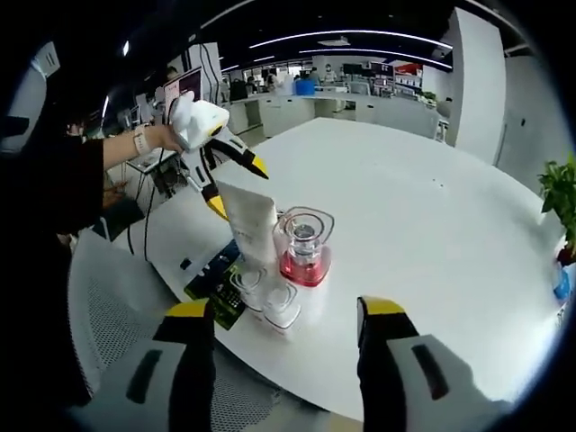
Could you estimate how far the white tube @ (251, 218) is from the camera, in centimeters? The white tube @ (251, 218) sits 13.8 centimeters from the camera.
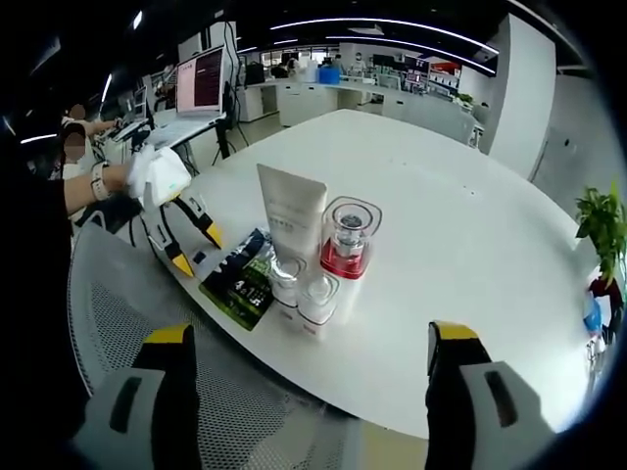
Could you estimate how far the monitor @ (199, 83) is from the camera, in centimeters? The monitor @ (199, 83) sits 46.7 centimeters from the camera.
